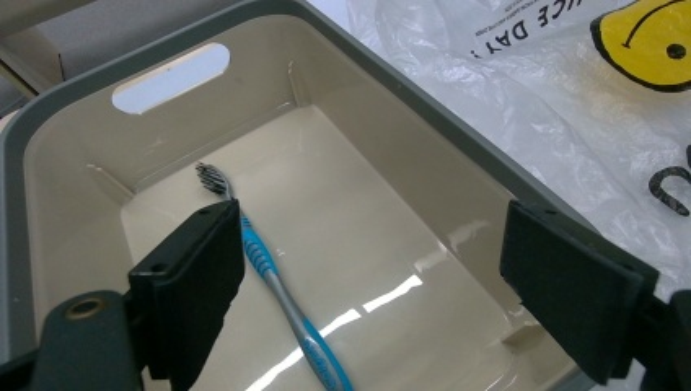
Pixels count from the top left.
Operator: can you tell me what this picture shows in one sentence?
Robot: a black gripper is held over a beige bin with a blue and grey toothbrush in it, next to a plastic bag with a yellow smiley face.
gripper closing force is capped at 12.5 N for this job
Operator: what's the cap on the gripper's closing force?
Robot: 12.5 N
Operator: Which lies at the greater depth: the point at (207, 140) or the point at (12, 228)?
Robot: The point at (207, 140) is more distant.
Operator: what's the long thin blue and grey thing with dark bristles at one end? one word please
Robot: toothbrush
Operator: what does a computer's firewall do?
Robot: filters network traffic
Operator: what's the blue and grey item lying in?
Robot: it's lying in a beige plastic bin with a grey rim.
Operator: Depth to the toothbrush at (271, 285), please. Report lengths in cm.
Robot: It's about 20.6 cm away.
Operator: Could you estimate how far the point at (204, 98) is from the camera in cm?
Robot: Depth: 26.2 cm.
